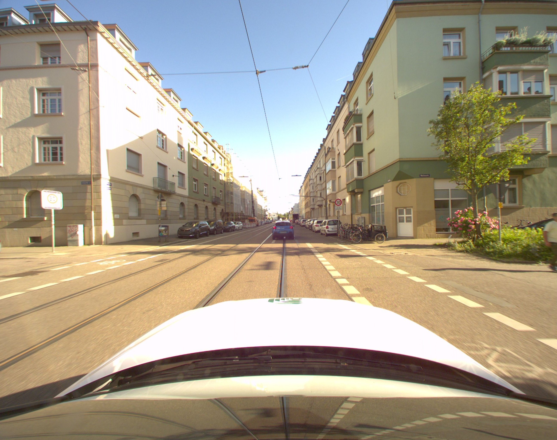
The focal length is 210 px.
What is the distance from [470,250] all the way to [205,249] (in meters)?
12.4

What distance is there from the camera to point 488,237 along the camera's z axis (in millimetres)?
9693

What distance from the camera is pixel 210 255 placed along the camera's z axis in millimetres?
9270

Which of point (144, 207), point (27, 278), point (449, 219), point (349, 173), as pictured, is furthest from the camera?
point (349, 173)

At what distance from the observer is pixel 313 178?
54075 millimetres

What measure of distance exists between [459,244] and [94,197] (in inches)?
837

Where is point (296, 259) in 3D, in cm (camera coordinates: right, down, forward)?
(54, 151, 778)

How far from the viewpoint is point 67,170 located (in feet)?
46.1

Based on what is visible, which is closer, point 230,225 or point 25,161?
point 25,161

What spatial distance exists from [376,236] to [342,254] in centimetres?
518

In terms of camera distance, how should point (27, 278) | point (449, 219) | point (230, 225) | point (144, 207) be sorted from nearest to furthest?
point (27, 278), point (449, 219), point (144, 207), point (230, 225)

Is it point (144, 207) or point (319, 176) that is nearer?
point (144, 207)

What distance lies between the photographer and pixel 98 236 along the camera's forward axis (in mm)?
14029

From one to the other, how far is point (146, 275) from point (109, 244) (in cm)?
1134

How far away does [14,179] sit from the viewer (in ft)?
46.1

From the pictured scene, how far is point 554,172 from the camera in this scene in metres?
13.6

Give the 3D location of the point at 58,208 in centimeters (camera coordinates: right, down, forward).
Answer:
(-1505, -65, 1403)

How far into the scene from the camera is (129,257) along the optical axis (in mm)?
9179

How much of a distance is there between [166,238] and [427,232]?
2036 cm

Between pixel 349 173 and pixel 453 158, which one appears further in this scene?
pixel 349 173

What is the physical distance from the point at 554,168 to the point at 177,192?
103 feet

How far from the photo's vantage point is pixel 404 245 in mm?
10987

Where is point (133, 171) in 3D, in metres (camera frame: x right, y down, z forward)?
(-12.32, -3.87, 17.27)
